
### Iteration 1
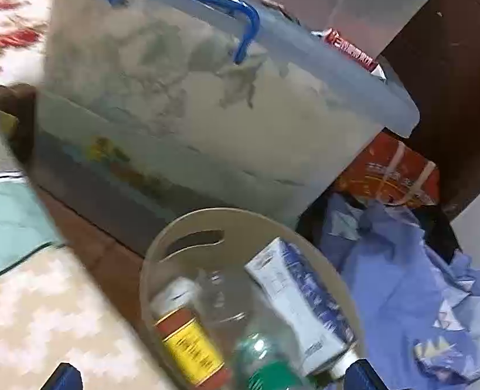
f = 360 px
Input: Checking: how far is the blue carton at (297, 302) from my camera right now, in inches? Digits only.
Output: 11.5
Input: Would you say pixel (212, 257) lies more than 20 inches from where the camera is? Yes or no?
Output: no
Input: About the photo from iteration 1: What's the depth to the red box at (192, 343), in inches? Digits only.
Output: 8.4

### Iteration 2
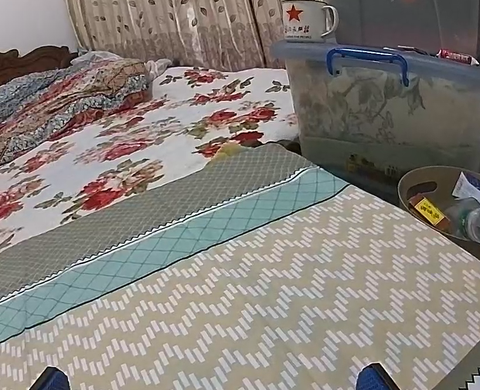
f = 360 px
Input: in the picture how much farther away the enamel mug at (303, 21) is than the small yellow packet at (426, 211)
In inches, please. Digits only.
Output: 8.6
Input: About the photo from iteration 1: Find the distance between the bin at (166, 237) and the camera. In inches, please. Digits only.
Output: 11.6
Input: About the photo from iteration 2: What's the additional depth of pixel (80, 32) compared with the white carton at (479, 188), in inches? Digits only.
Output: 68.2
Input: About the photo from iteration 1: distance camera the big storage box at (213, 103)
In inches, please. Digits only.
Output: 14.1
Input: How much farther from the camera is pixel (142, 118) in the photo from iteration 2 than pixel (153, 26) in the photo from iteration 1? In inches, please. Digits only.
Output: 38.9
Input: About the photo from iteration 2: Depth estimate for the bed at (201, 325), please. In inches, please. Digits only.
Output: 12.2
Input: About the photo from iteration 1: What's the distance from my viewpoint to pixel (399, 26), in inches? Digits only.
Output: 13.5
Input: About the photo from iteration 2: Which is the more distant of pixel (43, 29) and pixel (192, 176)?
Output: pixel (43, 29)
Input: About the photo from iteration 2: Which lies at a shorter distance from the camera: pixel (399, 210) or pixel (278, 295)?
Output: pixel (278, 295)
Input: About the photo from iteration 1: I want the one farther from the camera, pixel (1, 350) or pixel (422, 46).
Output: pixel (422, 46)
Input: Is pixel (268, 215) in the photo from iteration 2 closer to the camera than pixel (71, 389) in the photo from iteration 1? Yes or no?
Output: no
